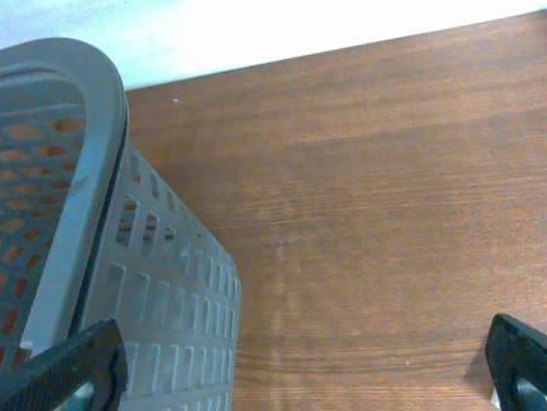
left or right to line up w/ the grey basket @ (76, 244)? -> left
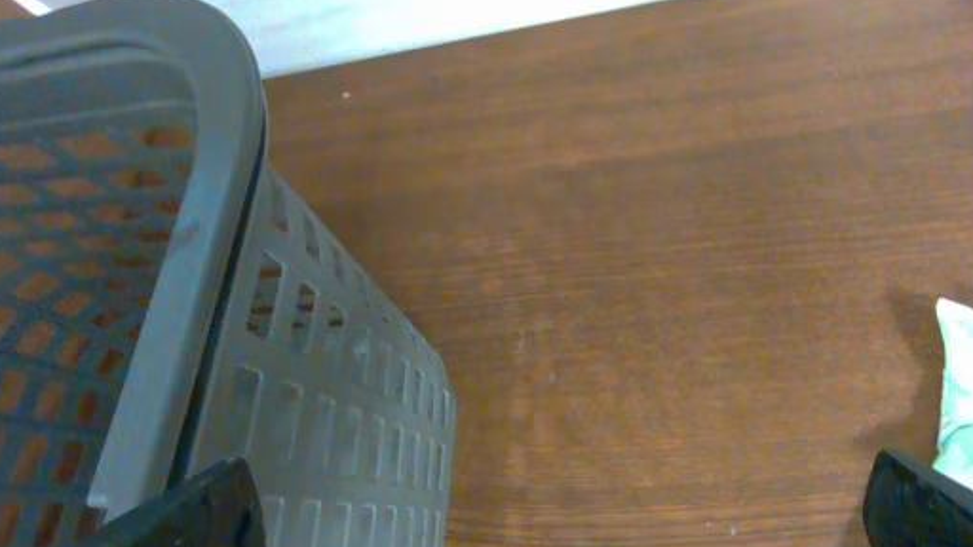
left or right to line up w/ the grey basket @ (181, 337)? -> left
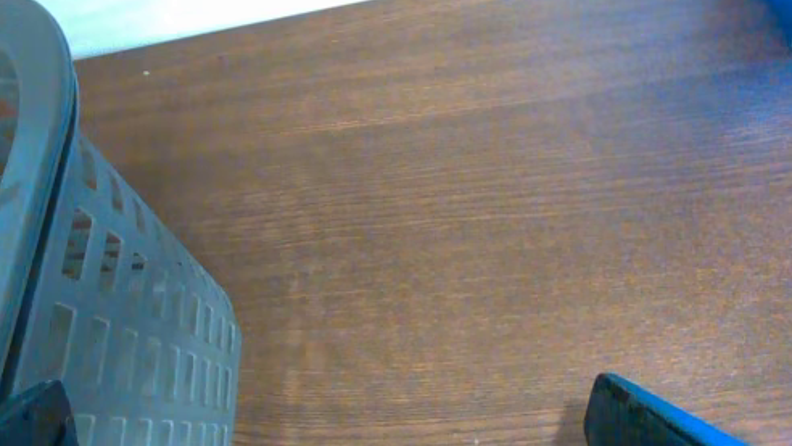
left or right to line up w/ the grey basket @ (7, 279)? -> left
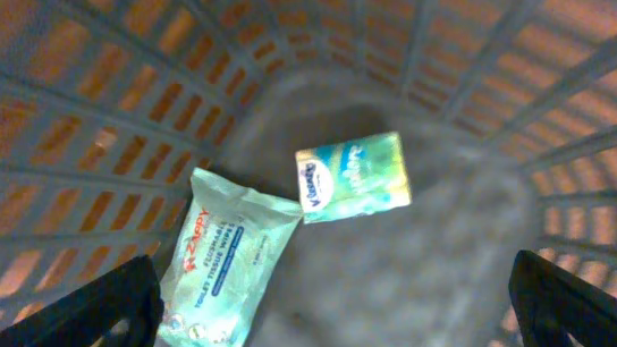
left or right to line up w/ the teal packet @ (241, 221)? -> left
